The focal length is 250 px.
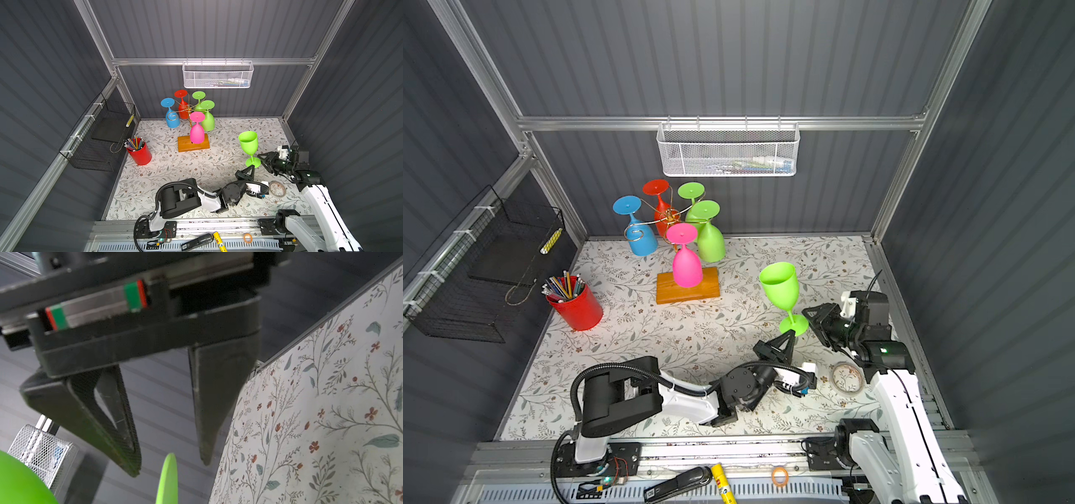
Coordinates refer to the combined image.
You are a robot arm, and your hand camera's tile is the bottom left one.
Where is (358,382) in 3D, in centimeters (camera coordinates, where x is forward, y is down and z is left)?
(34.2, 0.8, -18.2)

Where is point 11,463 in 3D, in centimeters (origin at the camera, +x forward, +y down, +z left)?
(9.2, 3.4, 8.3)

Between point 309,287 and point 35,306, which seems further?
point 309,287

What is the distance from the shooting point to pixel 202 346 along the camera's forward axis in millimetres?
78

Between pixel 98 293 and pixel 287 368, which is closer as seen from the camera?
pixel 98 293

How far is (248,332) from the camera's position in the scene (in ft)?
0.256

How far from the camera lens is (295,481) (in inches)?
14.03

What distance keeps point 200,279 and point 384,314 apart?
35.5cm

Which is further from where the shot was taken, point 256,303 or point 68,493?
point 68,493

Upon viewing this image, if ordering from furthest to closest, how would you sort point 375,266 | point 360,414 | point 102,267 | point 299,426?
point 375,266 → point 299,426 → point 360,414 → point 102,267

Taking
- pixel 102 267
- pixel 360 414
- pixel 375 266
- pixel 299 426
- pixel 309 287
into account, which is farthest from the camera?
pixel 309 287

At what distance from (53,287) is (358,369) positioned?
36.6 cm

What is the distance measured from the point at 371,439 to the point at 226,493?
0.321m

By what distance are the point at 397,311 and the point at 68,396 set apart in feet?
1.228

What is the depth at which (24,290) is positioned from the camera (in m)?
0.067

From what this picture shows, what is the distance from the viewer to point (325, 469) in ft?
1.057

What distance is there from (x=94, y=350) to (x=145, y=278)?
0.025 metres

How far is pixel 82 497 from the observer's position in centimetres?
54.5

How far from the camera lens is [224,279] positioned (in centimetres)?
8.1

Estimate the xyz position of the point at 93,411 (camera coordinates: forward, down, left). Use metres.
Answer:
(0.093, 0.012, 0.044)

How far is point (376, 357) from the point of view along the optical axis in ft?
1.102

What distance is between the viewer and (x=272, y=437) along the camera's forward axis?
464mm

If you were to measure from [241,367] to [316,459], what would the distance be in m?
0.306
